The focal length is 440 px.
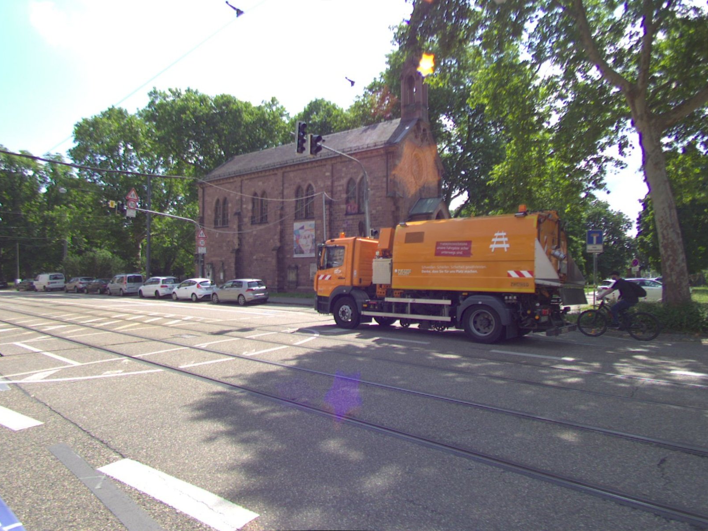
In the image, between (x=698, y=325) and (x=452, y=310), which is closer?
(x=452, y=310)

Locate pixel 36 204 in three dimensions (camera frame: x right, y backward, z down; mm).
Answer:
(-47901, -63910, -8893)

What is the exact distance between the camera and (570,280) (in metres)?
9.32

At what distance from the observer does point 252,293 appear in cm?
2475

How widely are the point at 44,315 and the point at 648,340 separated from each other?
18.7 m

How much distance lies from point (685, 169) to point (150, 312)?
72.7ft

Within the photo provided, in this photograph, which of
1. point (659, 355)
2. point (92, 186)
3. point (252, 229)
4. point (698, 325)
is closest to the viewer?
point (659, 355)

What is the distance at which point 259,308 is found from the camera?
20.7 metres

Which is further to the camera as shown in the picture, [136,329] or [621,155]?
[621,155]

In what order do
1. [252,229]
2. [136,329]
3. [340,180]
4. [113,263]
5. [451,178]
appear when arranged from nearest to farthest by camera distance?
[136,329]
[340,180]
[252,229]
[451,178]
[113,263]

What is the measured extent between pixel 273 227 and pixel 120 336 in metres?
23.9

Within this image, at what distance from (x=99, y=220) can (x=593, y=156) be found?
5259 centimetres

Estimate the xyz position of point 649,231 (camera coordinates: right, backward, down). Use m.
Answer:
(32.66, -50.86, -3.69)

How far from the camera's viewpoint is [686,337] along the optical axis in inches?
452

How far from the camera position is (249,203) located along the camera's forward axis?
3519 cm

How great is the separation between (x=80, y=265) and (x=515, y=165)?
189 feet

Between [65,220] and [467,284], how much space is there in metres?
57.9

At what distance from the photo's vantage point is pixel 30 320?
44.5 feet

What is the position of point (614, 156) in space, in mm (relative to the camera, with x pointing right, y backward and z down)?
(10395, -18309, -4230)

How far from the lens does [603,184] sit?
16.1 metres

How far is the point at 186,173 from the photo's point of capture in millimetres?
55943

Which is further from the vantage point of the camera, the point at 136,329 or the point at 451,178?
the point at 451,178

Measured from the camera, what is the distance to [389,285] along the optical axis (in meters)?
12.8
